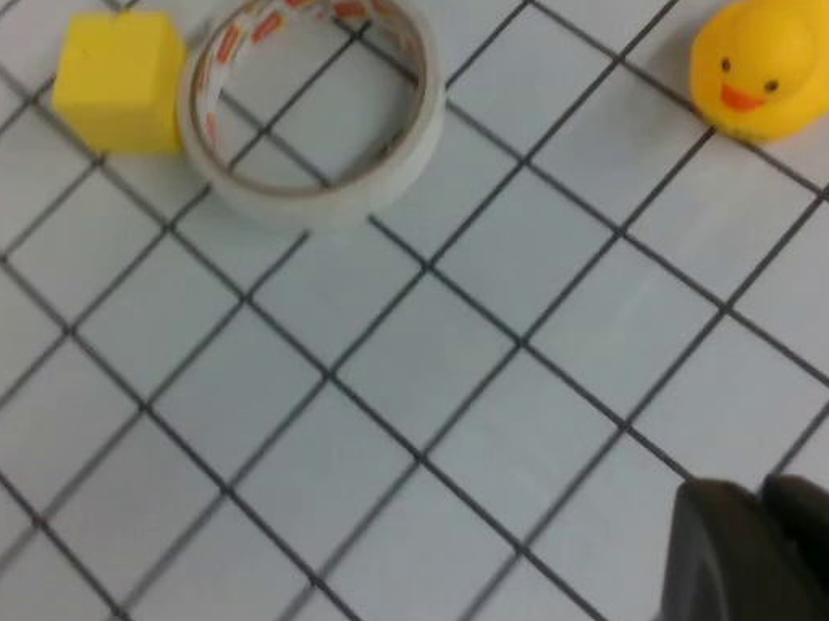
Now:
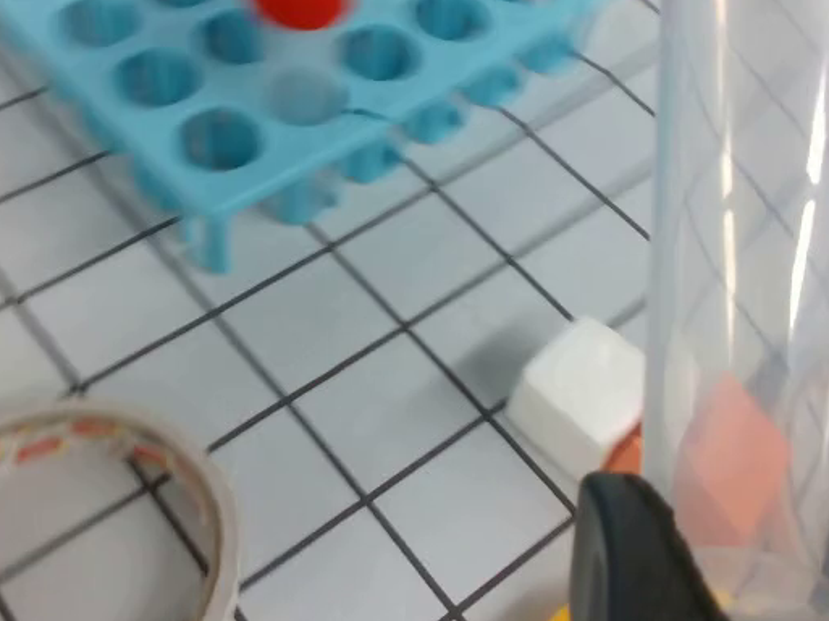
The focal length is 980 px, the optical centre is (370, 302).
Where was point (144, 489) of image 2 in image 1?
[353, 38]
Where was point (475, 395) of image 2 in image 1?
out of view
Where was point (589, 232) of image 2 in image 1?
out of view
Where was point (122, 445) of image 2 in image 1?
[326, 9]
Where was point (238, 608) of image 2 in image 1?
[448, 100]
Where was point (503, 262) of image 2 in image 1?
out of view
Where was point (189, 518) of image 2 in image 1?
[394, 48]
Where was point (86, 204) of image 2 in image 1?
out of view
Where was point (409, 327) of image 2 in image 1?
out of view
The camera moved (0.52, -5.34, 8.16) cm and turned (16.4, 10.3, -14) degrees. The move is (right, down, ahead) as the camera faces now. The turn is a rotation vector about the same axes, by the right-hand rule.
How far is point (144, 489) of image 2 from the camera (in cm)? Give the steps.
Match in image 1: (353, 38)
Lens distortion: small
Corrected for the turn = (353, 38) rotated by (-16.4, -10.3, 14) degrees = (208, 303)
Parallax in y = 303 - 489 = -186 px
Pixels from centre = 303 - 302 = 1 px
Depth = (focal length × move down - pixels from centre × move ahead) / parallax = (980 × (-5.34) - 1 × 8.16) / (-186) = (-5233.2 - 8.16) / (-186) = -5241.36 / (-186) = 28.2 cm
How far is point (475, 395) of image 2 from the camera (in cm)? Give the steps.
Match in image 1: out of view, so can't triangulate
Estimated depth ≈ 31.9 cm
